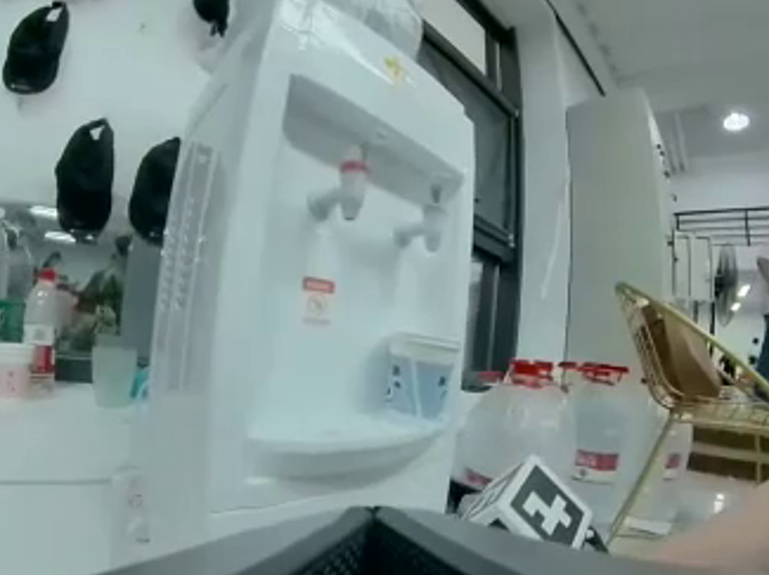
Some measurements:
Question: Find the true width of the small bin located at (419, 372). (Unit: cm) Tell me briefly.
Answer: Width-wise, the small bin located at (419, 372) comes in at 6.0 cm.

